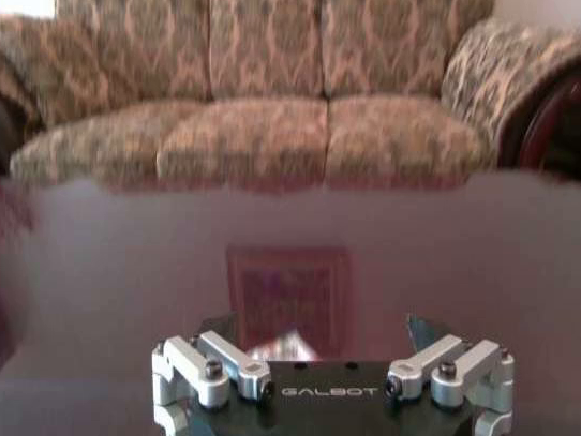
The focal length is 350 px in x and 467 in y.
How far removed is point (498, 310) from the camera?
38.5cm

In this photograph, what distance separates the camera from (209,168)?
1.134m

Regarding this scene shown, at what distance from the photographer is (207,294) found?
17.05 inches

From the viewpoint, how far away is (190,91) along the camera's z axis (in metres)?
1.653

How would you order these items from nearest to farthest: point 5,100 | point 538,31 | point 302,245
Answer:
point 302,245 → point 538,31 → point 5,100

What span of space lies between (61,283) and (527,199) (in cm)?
73.9

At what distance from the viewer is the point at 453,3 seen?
1452mm

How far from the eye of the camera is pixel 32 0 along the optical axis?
195.3cm

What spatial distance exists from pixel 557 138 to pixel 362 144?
1.954 ft

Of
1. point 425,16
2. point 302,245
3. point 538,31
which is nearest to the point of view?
point 302,245

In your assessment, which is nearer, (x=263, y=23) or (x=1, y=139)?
(x=1, y=139)

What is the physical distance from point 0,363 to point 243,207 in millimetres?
363

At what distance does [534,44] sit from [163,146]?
3.935 ft

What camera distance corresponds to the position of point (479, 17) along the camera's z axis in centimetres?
146.6

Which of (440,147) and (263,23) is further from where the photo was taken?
(263,23)

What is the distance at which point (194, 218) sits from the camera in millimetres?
599

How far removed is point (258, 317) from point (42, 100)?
133.4 centimetres

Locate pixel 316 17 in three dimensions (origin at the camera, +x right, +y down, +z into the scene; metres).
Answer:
(0.120, -0.683, 1.562)

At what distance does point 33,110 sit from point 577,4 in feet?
8.122

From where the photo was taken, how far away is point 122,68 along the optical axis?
165.7 cm

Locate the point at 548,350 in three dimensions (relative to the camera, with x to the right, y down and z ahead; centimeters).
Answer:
(25.5, 9.9, 33.6)

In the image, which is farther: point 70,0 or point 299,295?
point 70,0

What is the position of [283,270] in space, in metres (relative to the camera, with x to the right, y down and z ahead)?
(-0.009, 0.053, 0.471)
